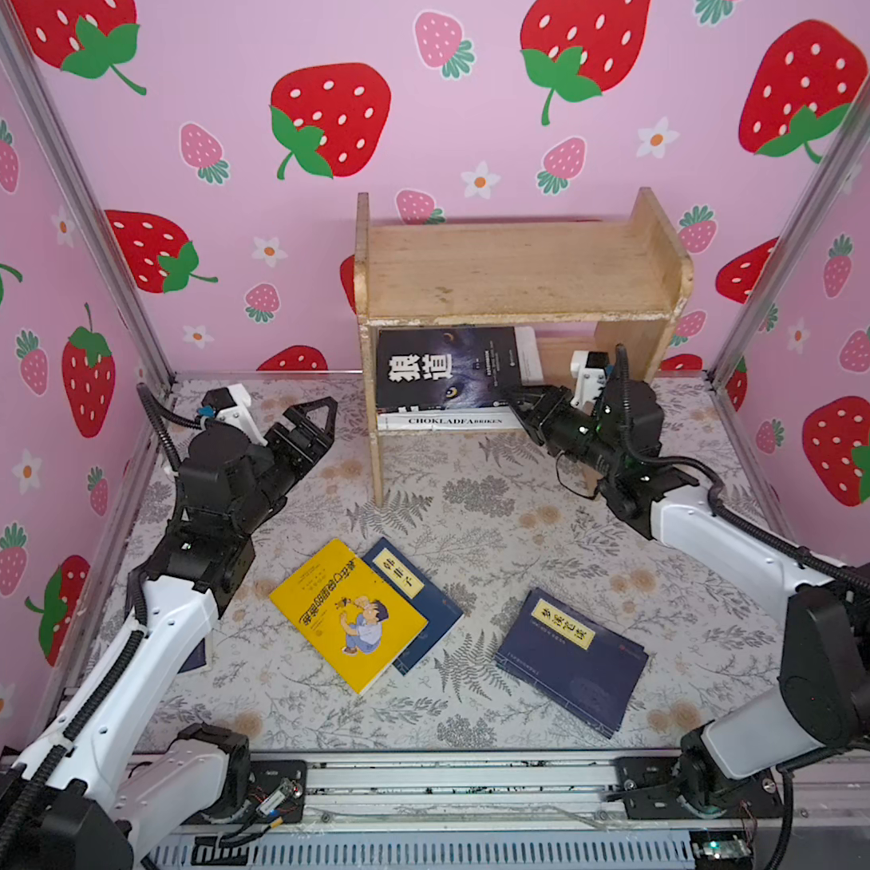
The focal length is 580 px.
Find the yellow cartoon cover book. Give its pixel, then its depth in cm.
(337, 603), 90.3 cm
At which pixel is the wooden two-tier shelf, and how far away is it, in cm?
(629, 279), 75.5 cm
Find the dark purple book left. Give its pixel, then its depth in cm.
(199, 657), 84.8 cm
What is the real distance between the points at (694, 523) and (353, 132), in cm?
74.2
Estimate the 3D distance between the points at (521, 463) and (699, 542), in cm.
52.4
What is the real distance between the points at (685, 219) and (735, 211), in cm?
8.5
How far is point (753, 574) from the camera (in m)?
0.522
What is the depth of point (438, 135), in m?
0.912
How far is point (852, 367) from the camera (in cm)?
90.2
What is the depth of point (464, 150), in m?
0.927
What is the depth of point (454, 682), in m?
0.846
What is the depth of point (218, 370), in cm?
129.3
